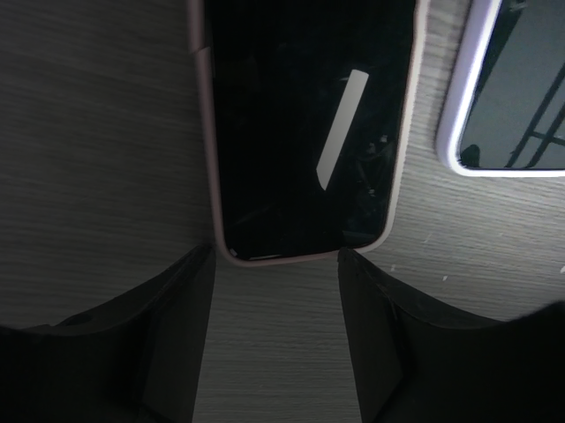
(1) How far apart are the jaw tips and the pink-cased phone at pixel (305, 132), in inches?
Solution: Approximately 2 inches.
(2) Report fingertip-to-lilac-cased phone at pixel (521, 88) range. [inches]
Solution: Approximately 5 inches.
